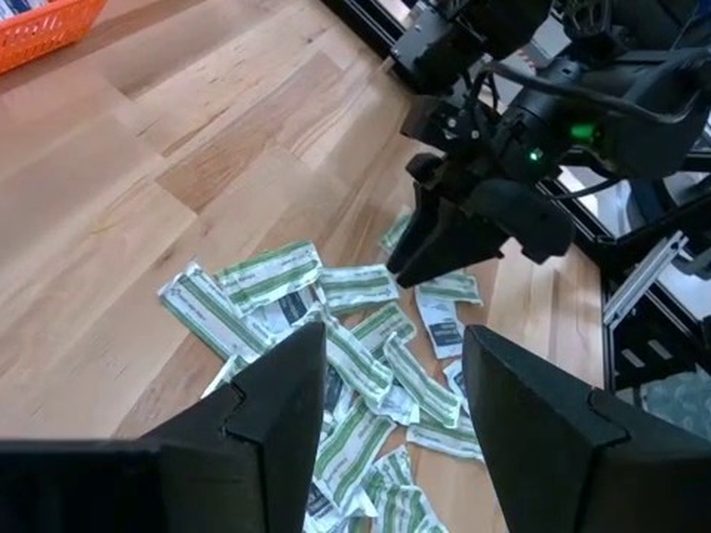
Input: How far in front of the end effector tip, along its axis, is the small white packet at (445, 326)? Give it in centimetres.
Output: Around 29.2cm.
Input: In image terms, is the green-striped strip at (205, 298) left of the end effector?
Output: Yep.
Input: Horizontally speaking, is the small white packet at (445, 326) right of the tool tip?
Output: Yep.
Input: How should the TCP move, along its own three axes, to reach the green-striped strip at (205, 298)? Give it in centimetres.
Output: Left: 10.7cm, down: 6.7cm, forward: 18.8cm.
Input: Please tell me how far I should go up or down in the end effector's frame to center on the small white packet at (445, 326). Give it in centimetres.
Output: Down: 13.9cm.
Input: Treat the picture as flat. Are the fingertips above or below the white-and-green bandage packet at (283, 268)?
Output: Below.
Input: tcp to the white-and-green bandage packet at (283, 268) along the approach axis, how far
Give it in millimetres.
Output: Around 239mm.
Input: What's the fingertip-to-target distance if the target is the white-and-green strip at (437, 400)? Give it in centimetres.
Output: Around 29.2cm.
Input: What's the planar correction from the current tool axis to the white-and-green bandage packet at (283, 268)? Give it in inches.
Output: Left: 2.5in, down: 2.5in.
